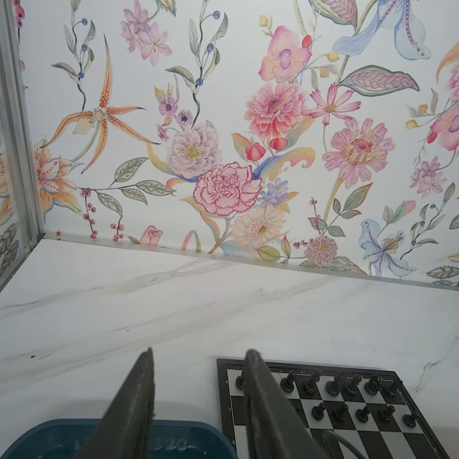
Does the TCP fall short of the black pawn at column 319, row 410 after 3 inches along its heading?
yes

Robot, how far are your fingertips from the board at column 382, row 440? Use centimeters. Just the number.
44.8

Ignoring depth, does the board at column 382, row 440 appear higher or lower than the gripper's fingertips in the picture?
lower

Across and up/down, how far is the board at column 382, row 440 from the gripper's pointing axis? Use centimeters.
right 25.6, then down 34.1

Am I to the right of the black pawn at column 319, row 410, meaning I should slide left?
no

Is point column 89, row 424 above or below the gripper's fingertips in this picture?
below

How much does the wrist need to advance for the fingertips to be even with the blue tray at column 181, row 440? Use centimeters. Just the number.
10.8

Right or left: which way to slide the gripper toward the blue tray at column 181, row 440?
left

